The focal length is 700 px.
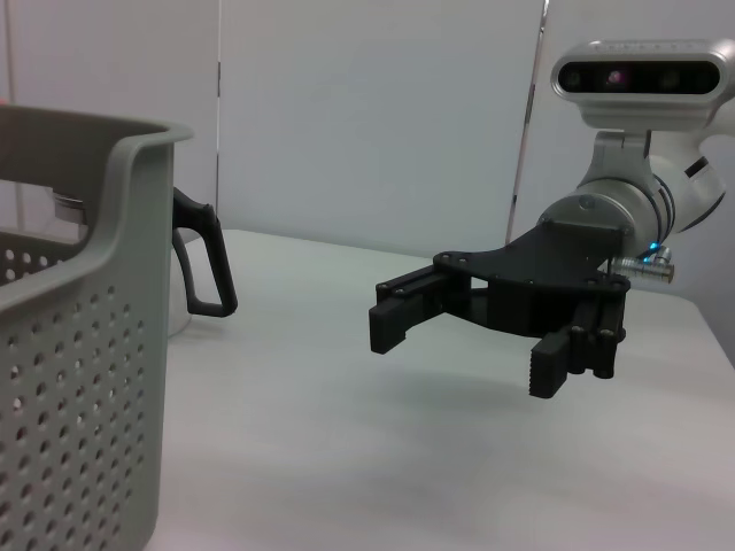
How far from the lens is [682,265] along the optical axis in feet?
2.701

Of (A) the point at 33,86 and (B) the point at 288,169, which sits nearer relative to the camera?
(A) the point at 33,86

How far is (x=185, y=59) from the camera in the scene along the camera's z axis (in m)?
0.804

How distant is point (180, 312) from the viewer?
23.65 inches

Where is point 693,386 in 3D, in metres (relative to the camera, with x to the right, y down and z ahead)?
(0.269, 0.086, 0.570)

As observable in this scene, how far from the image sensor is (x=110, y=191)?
23.2 centimetres

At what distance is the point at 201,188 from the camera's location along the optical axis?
35.10 inches

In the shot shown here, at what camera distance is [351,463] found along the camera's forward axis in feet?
1.355

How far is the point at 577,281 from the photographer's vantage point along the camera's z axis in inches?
12.04

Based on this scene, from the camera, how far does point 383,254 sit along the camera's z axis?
2.861ft

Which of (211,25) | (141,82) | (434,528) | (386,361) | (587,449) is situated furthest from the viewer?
(211,25)

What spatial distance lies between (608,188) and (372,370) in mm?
238

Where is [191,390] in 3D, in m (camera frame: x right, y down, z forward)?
(-0.116, 0.076, 0.482)

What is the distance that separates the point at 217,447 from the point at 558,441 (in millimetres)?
219

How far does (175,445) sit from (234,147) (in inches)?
22.43

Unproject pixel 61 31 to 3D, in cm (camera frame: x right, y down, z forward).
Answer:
(-24.6, -20.6, 58.2)

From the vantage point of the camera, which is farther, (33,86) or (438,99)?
(438,99)

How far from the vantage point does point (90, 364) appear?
24.0cm

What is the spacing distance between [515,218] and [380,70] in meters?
0.244

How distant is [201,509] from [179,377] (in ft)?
0.509

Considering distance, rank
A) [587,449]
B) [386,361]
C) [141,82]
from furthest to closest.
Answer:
[141,82], [386,361], [587,449]

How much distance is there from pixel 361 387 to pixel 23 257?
24.8 centimetres

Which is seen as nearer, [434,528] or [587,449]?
[434,528]
